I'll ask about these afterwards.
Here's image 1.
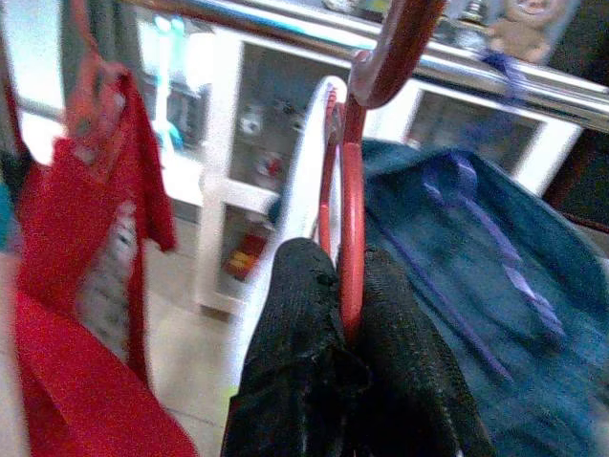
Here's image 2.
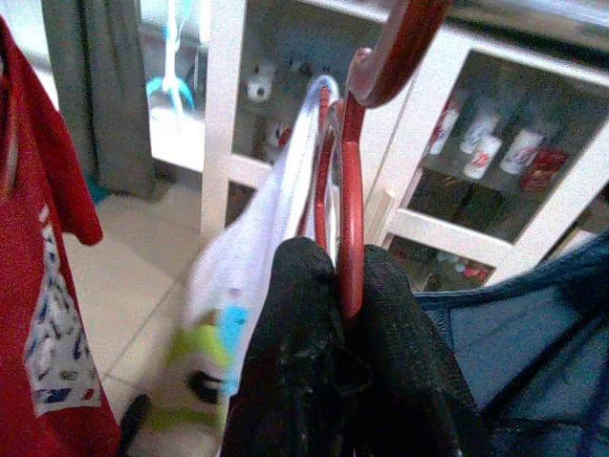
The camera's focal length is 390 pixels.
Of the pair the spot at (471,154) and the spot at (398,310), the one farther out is the spot at (471,154).
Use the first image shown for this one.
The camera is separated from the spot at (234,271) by 1088 mm.
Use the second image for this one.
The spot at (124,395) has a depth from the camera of 868 mm.
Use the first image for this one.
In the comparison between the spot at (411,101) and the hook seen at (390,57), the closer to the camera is the hook seen at (390,57).
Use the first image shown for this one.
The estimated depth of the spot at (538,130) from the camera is 690 mm.
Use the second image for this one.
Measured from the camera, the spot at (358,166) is 80 mm away.
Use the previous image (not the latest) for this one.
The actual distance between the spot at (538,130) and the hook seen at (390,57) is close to 762 mm.
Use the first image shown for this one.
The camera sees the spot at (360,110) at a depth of 78 mm.
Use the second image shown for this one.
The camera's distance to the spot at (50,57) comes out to 936 mm.
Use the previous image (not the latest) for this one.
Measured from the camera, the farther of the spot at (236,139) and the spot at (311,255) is the spot at (236,139).
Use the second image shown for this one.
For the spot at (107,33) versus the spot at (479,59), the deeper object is the spot at (107,33).
